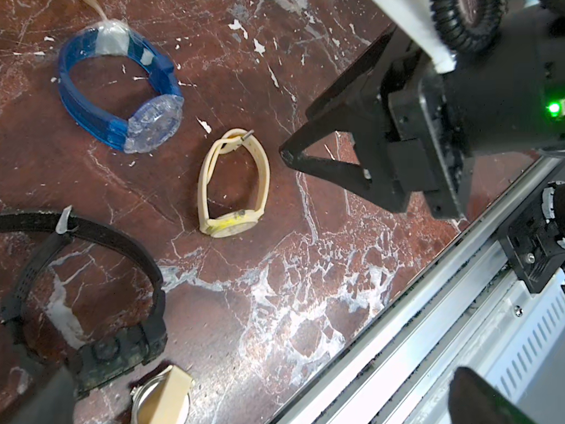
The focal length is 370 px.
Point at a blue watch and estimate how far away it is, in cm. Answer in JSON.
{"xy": [140, 134], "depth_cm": 21.0}
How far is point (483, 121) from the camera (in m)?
0.158
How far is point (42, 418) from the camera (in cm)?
8.1
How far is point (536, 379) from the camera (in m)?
0.342
